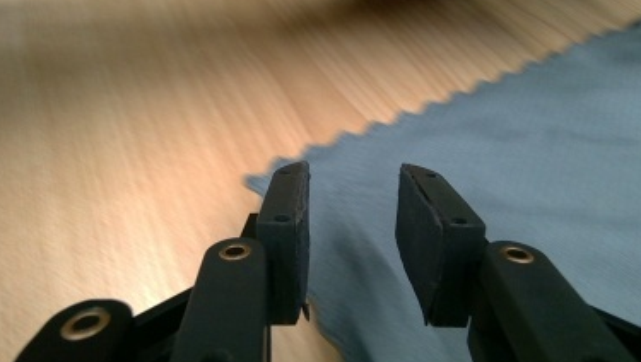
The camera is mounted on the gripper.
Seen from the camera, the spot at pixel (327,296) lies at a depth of 4.4 inches.
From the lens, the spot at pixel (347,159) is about 5.5 inches away.
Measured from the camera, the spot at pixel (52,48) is 6.8 inches away.
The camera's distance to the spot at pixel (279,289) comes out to 2.9 inches.
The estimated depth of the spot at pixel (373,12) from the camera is 7.4 inches.
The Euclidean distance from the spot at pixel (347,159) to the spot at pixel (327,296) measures 2.0 inches.
